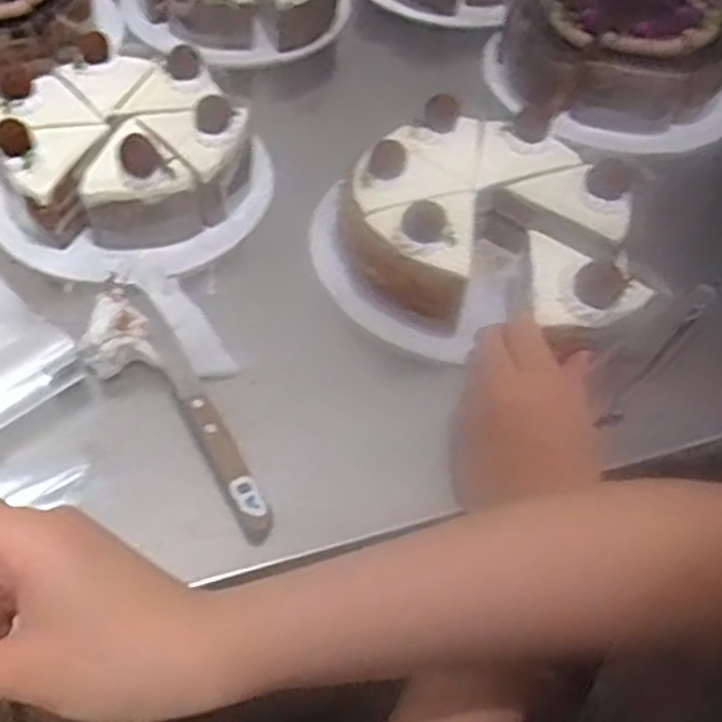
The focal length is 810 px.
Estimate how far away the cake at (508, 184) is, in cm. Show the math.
Edge pixels: (337, 215), (632, 215)
Real size ≈ 19.1 cm
Size in pixels = 632 − 337 = 295 px
Distance from the camera = focal length × real size / size in pixels = 810 × 19.1 / 295 = 52.4 cm
